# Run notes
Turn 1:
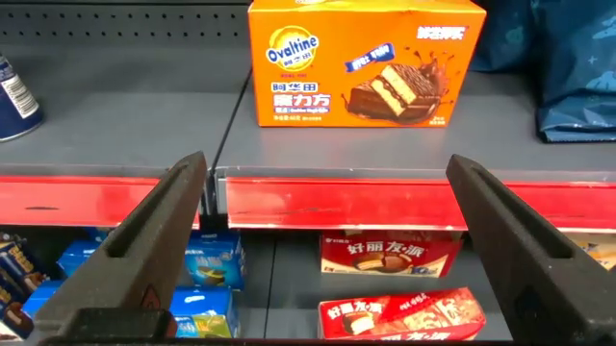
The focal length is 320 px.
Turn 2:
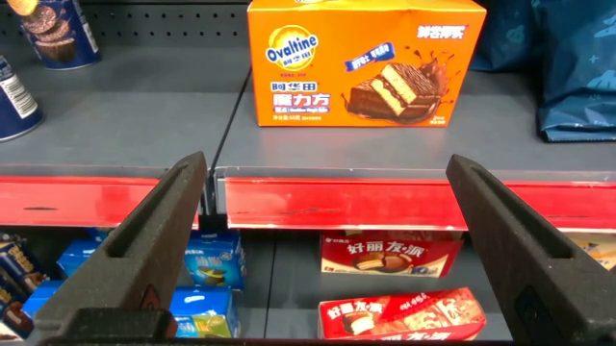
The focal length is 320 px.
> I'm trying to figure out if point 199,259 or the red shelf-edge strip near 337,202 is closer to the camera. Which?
the red shelf-edge strip near 337,202
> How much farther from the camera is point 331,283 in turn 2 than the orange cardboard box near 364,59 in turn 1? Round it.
33 cm
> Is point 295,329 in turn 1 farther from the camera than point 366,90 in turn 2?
yes
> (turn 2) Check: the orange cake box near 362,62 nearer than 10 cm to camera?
no
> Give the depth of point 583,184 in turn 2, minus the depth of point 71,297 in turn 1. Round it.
17 cm
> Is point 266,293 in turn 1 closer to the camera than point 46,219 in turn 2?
no
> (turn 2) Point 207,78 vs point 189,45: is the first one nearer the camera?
yes
